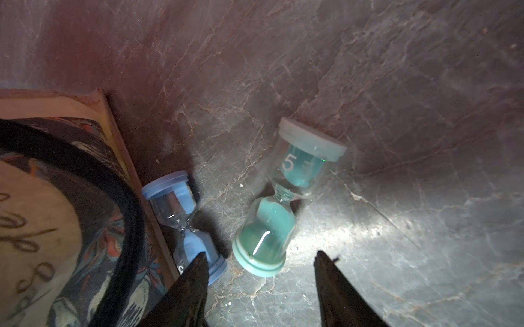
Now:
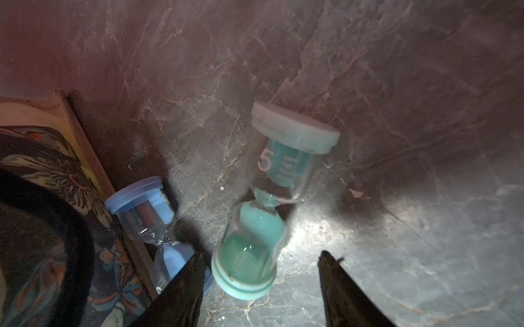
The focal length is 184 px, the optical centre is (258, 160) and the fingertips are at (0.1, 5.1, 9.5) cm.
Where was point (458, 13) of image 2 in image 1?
[439, 66]
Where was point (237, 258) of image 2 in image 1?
[256, 242]
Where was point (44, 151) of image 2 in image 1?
[95, 140]
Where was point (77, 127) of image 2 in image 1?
[113, 122]
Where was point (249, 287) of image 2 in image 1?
[265, 266]
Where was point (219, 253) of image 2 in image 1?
[240, 237]
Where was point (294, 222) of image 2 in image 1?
[302, 218]
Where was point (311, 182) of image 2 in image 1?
[320, 185]
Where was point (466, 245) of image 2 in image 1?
[442, 244]
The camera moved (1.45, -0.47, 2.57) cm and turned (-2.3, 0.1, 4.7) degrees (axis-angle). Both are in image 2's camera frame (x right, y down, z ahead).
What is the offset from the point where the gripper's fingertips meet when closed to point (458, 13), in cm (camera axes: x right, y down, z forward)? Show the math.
Match in image 1: (439, 66)
Lens distortion: small
Corrected for the turn = (439, 66) rotated by (2.3, -0.1, -4.7) degrees = (434, 42)
Parallax in y = 42 - 13 = 29 px
Pixels from centre = 42 - 160 = -118 px
Depth = (focal length · move down - pixels from centre · move ahead) / parallax = (184 · (-0.47) - (-118) · 2.57) / 29 = (-86.48 - (-303.26)) / 29 = 216.78 / 29 = 7.5 cm
Right of the camera ≈ 8.3 cm
Down from the camera ≈ -5.6 cm
From the fingertips = (right, down, depth) - fingertips = (8.3, -5.6, 7.5) - (0.1, 5.1, 9.5) = (8.2, -10.7, -2.0) cm
Between the fingers? no
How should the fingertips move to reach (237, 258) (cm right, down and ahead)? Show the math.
Match in image 1: (256, 242)
Lens distortion: small
Corrected for the turn = (256, 242) rotated by (2.3, -0.1, -4.7) degrees = (262, 233)
Parallax in x = 262 - 237 = 25 px
Pixels from centre = 262 - 258 = 4 px
Depth = (focal length · move right - pixels from centre · move ahead) / parallax = (184 · 1.45 - 4 · 2.57) / 25 = (266.8 - 10.28) / 25 = 256.52 / 25 = 10.3 cm
Right of the camera ≈ -1.2 cm
Down from the camera ≈ 5.1 cm
From the fingertips = (right, down, depth) - fingertips = (-1.2, 5.1, 10.3) - (0.1, 5.1, 9.5) = (-1.3, 0.0, 0.8) cm
Between the fingers? maybe
